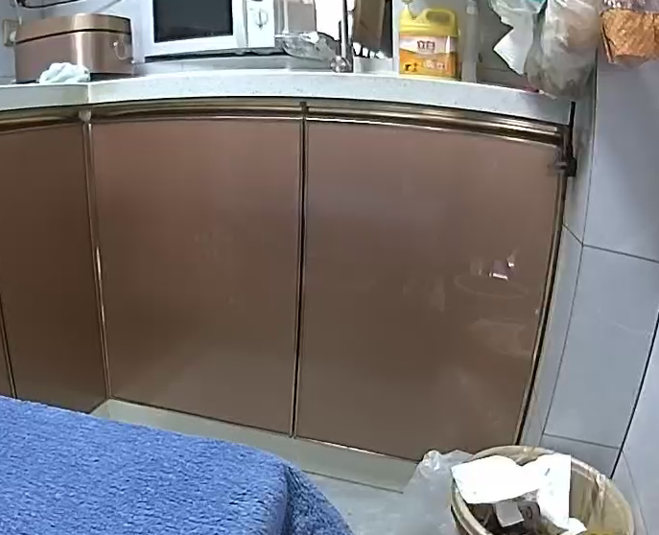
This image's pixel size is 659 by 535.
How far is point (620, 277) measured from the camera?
0.786 m

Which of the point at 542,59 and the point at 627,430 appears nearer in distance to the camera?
the point at 542,59

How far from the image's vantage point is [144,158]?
110.2 centimetres

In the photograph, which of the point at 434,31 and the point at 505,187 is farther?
the point at 434,31

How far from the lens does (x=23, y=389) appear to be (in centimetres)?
97.6

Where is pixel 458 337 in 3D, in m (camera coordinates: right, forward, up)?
(0.236, 1.052, -0.119)

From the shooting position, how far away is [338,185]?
3.398 ft

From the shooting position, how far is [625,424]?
0.831 metres

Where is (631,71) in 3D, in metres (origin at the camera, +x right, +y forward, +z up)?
(0.423, 0.709, 0.284)

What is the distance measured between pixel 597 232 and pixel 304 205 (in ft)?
1.663

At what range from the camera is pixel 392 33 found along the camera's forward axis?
148.7 centimetres

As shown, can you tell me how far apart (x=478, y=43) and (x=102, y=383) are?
121.3 cm

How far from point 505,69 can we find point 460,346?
29.33 inches

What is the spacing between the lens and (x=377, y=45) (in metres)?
1.485

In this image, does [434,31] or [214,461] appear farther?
[434,31]

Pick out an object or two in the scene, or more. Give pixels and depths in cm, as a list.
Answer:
- fuller beige pail [541, 508]: 75.3 cm

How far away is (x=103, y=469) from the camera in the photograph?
42.6cm

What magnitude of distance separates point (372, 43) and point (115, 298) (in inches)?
35.80
